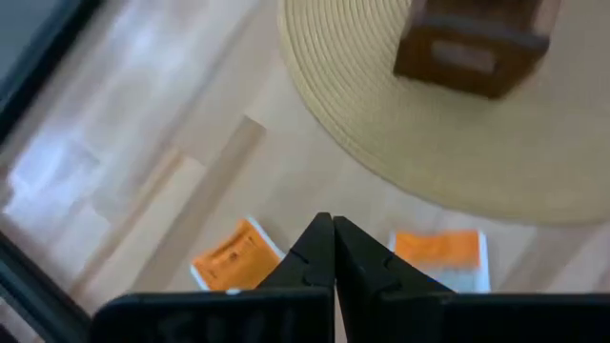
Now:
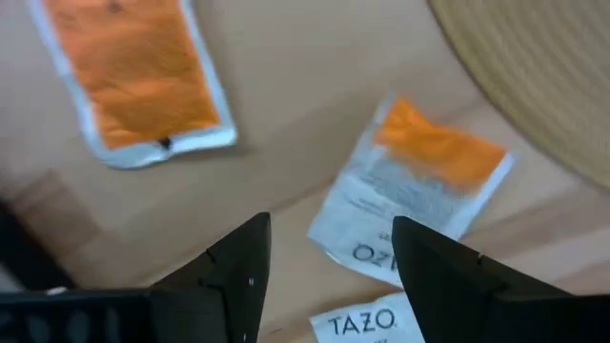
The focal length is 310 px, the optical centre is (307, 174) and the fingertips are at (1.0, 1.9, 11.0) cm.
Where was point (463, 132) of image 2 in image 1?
[445, 232]
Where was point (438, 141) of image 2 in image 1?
[432, 246]
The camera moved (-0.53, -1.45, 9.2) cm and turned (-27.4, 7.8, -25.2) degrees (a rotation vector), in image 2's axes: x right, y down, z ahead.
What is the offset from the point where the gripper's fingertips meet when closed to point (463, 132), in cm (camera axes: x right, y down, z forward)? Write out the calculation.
Match in image 1: (445, 232)
Lens distortion: small
With the camera's turn undone = (445, 232) rotated by (27.4, -7.8, 25.2) degrees = (393, 128)
Disparity in x = 393 - 463 = -70 px
Pixels from centre = 393 - 307 = 86 px
Depth = (focal length · move right - pixels from centre · move ahead) / disparity = (310 · (-0.53) - 86 · 9.2) / (-70) = (-164.3 - 791.2) / (-70) = -955.5 / (-70) = 13.7 cm
Right of the camera = (x - centre x) · depth / focal length = (463 - 307) · 13.7 / 310 = 6.9 cm
Down from the camera = (y - centre y) · depth / focal length = (132 - 174) · 13.7 / 310 = -1.9 cm
From the fingertips = (right, down, depth) - fingertips = (6.9, -1.9, 13.7) - (1.0, 1.9, 11.0) = (5.9, -3.8, 2.7) cm
Would closing now pinch that exact spot? no
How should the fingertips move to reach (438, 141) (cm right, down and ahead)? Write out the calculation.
Match in image 1: (432, 246)
Lens distortion: small
With the camera's turn undone = (432, 246) rotated by (27.4, -7.8, 25.2) degrees = (375, 135)
Disparity in x = 375 - 438 = -63 px
Pixels from centre = 375 - 307 = 68 px
Depth = (focal length · move right - pixels from centre · move ahead) / disparity = (310 · (-0.53) - 68 · 9.2) / (-63) = (-164.3 - 625.6) / (-63) = -789.9 / (-63) = 12.5 cm
Right of the camera = (x - centre x) · depth / focal length = (438 - 307) · 12.5 / 310 = 5.3 cm
Down from the camera = (y - centre y) · depth / focal length = (141 - 174) · 12.5 / 310 = -1.3 cm
From the fingertips = (right, down, depth) - fingertips = (5.3, -1.3, 12.5) - (1.0, 1.9, 11.0) = (4.3, -3.2, 1.5) cm
Would closing now pinch that exact spot? no
